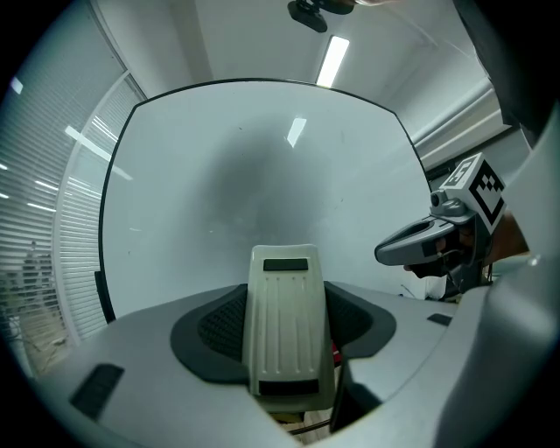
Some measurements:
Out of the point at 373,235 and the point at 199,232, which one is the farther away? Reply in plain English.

Depth comparison of the point at 373,235 and the point at 199,232: the farther is the point at 373,235.

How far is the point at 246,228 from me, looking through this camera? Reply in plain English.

The distance from the camera to the point at 246,228 is 10.0 inches.

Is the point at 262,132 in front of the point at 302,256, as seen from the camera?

no

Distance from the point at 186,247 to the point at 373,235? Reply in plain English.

The distance from the point at 373,235 to the point at 186,247 is 17.4 inches.

